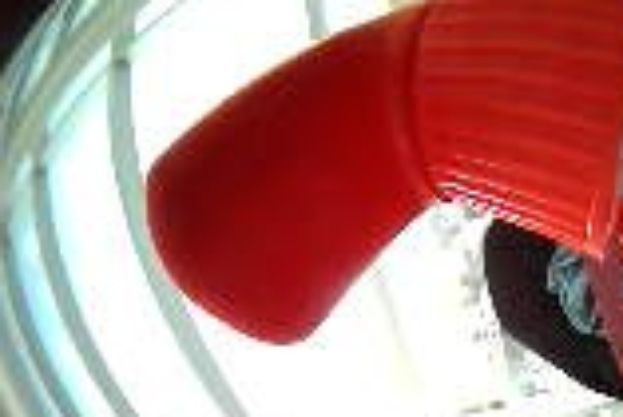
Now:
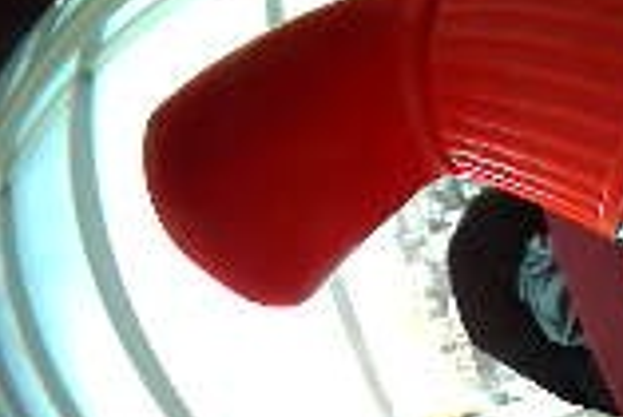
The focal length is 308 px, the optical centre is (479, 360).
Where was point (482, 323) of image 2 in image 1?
[511, 316]
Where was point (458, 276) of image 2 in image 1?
[490, 267]
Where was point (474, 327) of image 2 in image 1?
[504, 318]
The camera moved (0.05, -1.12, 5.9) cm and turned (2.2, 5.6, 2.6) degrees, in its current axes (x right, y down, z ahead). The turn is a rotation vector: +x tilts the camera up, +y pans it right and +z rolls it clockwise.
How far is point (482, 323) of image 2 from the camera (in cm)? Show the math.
In image 1: (511, 316)
Lens distortion: small
Corrected for the turn = (511, 316) rotated by (-2.2, -5.6, -2.6) degrees = (479, 327)
Parallax in y = 327 - 323 = 4 px, too small to triangulate
Depth ≈ 81.5 cm
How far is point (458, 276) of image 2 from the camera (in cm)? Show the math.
In image 1: (490, 267)
Lens distortion: small
Corrected for the turn = (490, 267) rotated by (-2.2, -5.6, -2.6) degrees = (456, 280)
Parallax in y = 280 - 276 = 4 px, too small to triangulate
Depth ≈ 80.7 cm
